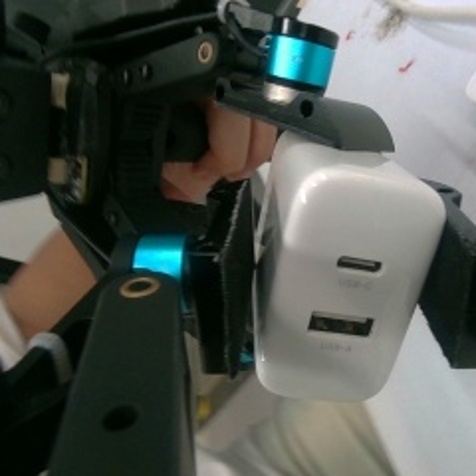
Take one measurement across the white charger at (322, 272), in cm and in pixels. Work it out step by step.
Physical size ≈ 3.7 cm
Edge pixels: (257, 257), (418, 295)
Size in pixels = sqrt((418 - 257)^2 + (295 - 257)^2) = 165 px
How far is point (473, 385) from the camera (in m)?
0.180
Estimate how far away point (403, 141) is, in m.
0.262
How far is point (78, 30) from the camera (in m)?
0.137
